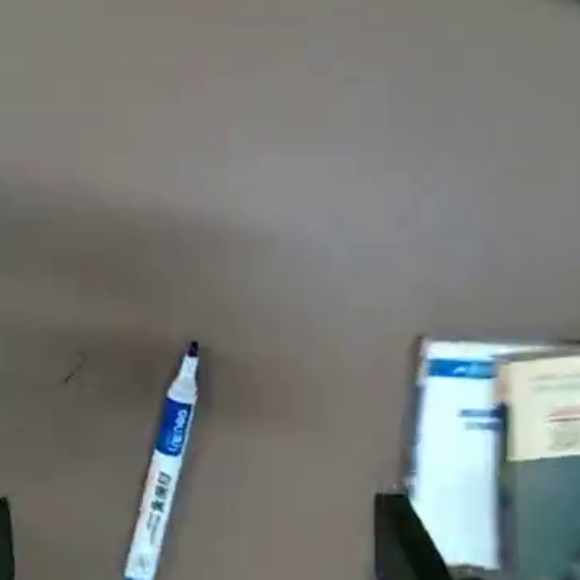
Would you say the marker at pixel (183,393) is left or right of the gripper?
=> Left.
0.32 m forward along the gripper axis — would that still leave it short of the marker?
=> No
